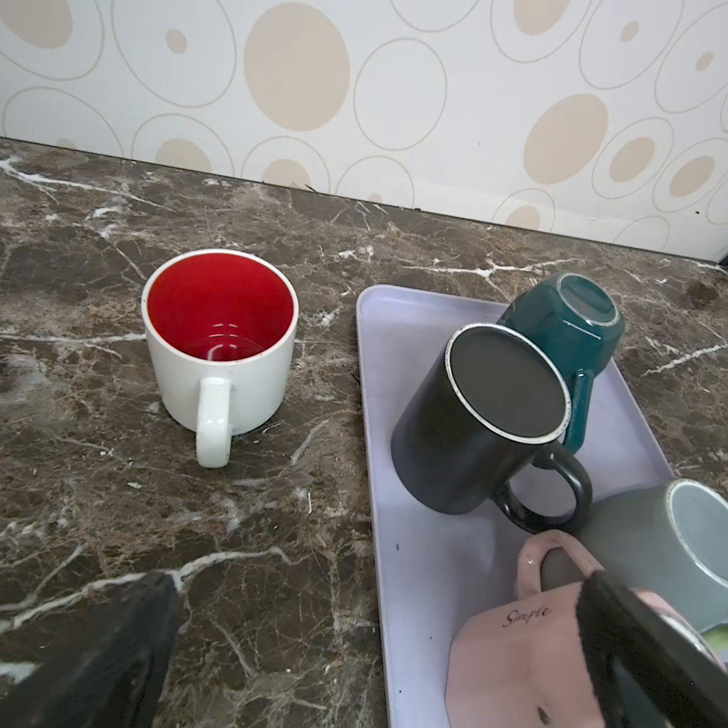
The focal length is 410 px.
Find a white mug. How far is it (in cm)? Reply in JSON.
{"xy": [220, 305], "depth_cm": 27.9}
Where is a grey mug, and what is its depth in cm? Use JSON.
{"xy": [666, 536], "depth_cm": 20.0}
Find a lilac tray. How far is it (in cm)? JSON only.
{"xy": [443, 558], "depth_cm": 26.4}
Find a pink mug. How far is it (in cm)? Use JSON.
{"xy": [516, 682], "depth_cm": 17.8}
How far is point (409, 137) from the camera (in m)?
0.478
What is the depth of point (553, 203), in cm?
57.8
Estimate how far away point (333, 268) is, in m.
0.400
